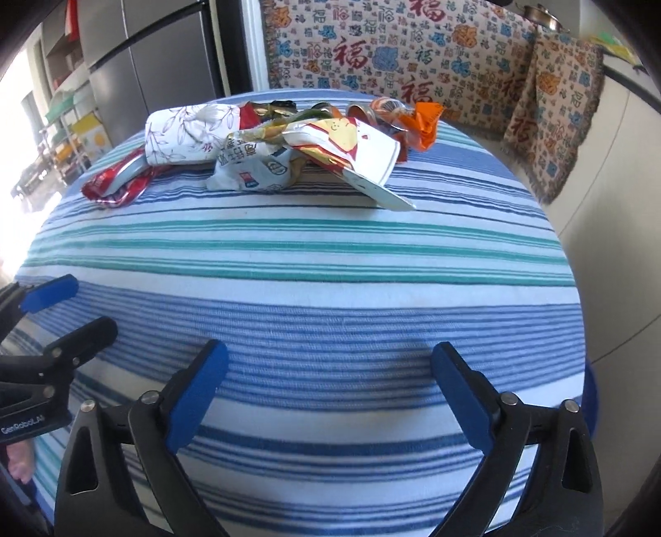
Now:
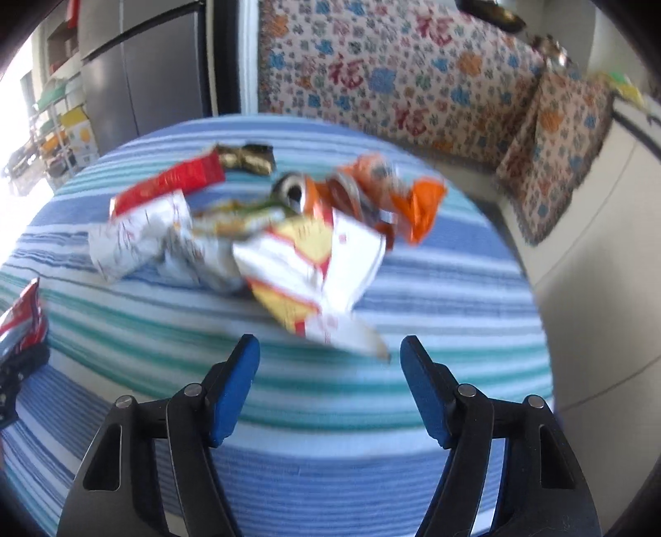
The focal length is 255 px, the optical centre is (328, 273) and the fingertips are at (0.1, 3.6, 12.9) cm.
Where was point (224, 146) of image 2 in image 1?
[255, 103]
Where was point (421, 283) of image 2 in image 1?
[435, 182]
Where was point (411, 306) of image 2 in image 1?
[428, 197]
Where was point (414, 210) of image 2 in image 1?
[420, 123]
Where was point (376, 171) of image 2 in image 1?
[387, 105]
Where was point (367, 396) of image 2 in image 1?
[402, 254]
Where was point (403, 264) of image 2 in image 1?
[417, 170]
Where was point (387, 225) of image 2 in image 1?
[399, 134]
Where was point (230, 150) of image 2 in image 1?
[261, 105]
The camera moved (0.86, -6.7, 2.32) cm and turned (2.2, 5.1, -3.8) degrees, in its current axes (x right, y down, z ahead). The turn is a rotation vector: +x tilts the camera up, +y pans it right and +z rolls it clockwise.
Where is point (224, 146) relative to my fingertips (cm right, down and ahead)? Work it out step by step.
Same point in image 1: (255, 103)
Lens distortion: too large to triangulate
Estimated depth ≈ 21.0 cm
Right of the camera ≈ -10.1 cm
Down from the camera ≈ -12.3 cm
Offset = (right, down, depth) - fingertips = (-10.1, -12.3, 21.0) - (0.1, 3.6, 12.9) = (-10.2, -15.9, 8.1) cm
Between the fingers? no
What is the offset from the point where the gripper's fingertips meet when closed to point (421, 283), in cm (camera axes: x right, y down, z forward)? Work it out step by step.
Same point in image 1: (435, 182)
Lens distortion: too large to triangulate
Estimated depth ≈ 16.9 cm
Right of the camera ≈ 6.5 cm
Down from the camera ≈ 0.7 cm
Offset = (right, down, depth) - fingertips = (6.5, 0.7, 16.9) - (0.1, 3.6, 12.9) = (6.4, -2.9, 4.0) cm
Between the fingers? no
